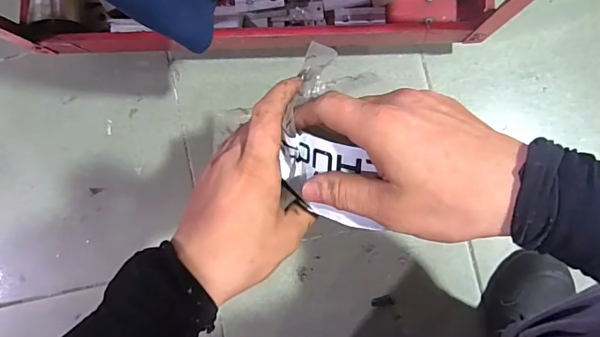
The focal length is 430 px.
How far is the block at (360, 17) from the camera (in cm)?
61.1
